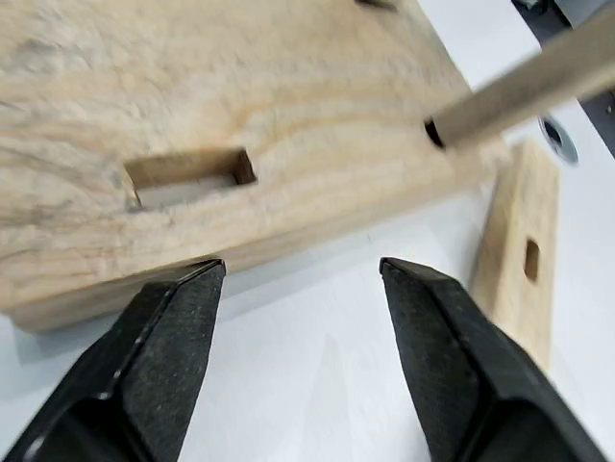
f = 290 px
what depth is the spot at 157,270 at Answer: 85mm
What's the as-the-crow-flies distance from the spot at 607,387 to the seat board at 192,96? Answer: 302mm
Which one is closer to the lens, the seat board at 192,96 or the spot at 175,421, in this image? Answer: the spot at 175,421
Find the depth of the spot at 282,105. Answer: 118mm
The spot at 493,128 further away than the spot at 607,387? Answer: no
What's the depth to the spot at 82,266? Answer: 76mm
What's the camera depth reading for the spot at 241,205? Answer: 98mm
